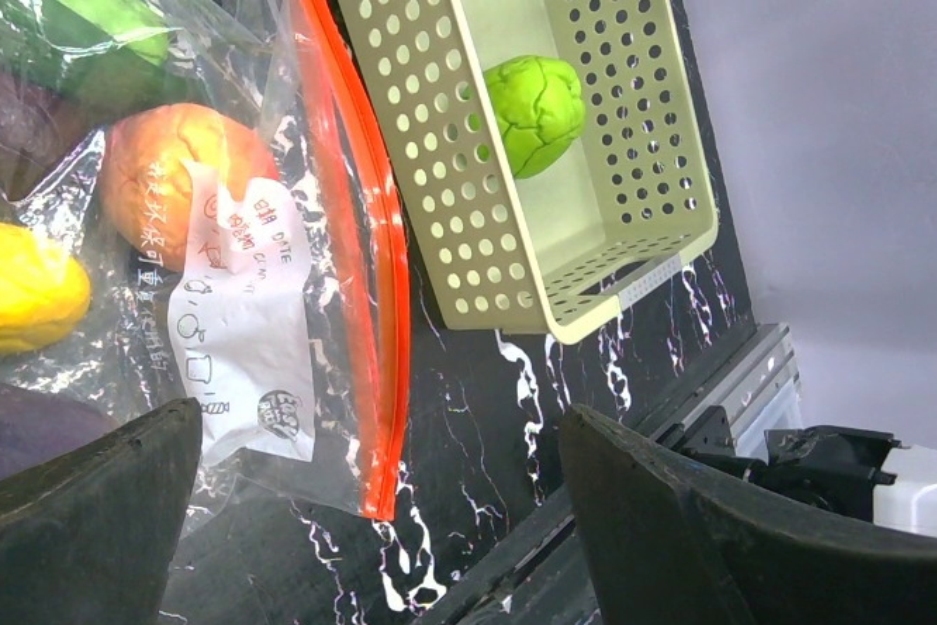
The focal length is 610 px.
If the green round fruit seen at (x=532, y=83) is ranked as less distant from the camera than the red-orange tomato seen at (x=176, y=133), is that ranking correct or wrong? Answer: Wrong
If a tool sweeps the red-orange tomato seen at (x=176, y=133) rightward in the camera image, does the red-orange tomato seen at (x=176, y=133) get closer to the green round fruit seen at (x=532, y=83)? Answer: Yes
Would a hand coming straight in from the right edge of the frame pass the red-orange tomato seen at (x=176, y=133)'s horizontal position before reaching the green round fruit seen at (x=532, y=83)'s? Answer: No
Which of the green round fruit seen at (x=532, y=83) or the red-orange tomato seen at (x=176, y=133) could the wrist camera touch with a longer straight move? Answer: The green round fruit
